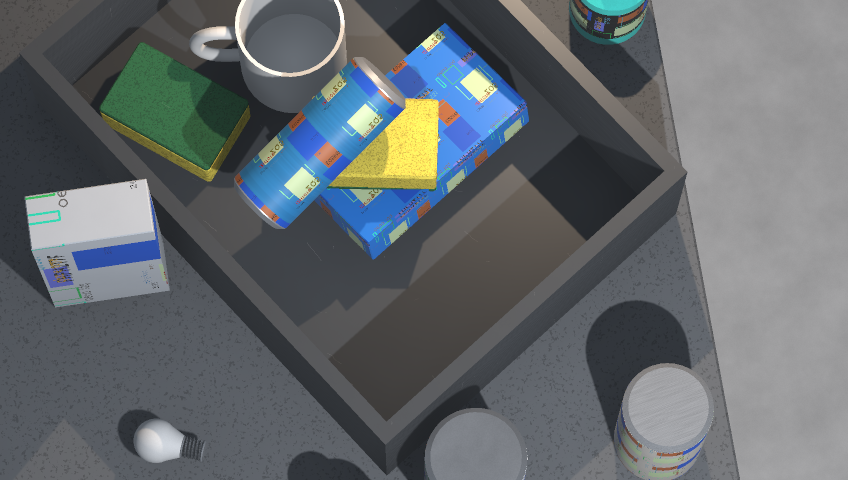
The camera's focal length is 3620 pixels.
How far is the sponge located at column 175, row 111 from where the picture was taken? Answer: 2.74 m
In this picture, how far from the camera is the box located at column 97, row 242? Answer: 2.58 m
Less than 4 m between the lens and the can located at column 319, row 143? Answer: yes
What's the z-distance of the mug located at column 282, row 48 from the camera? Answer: 2.79 m
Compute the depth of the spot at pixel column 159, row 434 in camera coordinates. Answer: 2.69 m
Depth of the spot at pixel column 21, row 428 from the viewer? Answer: 2.72 m
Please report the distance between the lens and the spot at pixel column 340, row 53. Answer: 2.72 m
